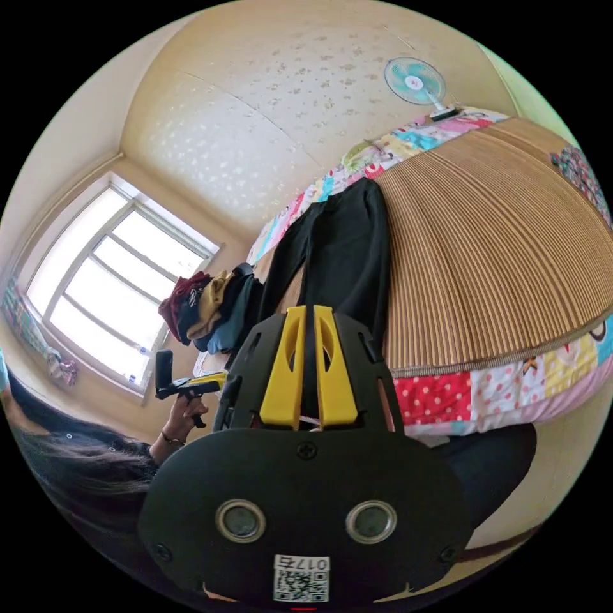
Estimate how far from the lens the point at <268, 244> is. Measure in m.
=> Estimated at 1.369 m.
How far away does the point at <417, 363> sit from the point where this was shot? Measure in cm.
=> 22.6 cm.
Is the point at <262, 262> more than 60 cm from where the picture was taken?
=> Yes
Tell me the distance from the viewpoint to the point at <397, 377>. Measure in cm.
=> It's roughly 23.7 cm from the lens.
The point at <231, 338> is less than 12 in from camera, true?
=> No
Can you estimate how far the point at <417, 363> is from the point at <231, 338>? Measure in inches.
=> Estimated: 27.5 in.
